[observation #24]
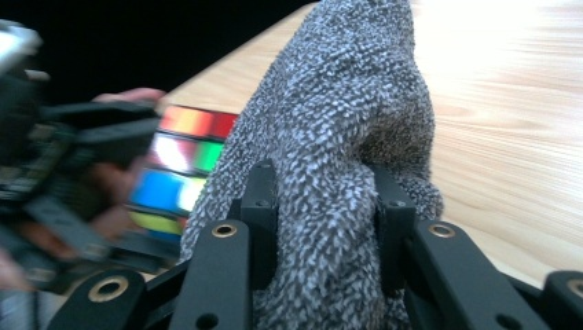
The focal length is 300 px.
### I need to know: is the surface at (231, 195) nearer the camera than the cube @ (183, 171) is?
yes

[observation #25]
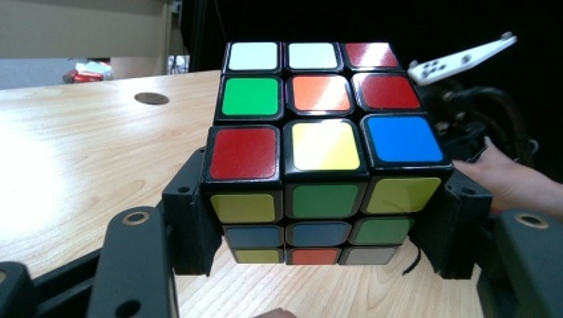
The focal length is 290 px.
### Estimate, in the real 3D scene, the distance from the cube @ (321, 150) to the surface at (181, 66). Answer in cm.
approximately 201.6 cm

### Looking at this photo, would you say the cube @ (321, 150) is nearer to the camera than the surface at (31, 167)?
yes

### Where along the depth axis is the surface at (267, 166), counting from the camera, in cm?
approximately 7.4 cm

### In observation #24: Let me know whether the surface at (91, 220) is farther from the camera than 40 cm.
no

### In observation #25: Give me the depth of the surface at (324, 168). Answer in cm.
approximately 7.0 cm

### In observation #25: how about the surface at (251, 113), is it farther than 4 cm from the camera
yes

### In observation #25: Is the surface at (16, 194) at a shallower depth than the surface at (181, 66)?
yes

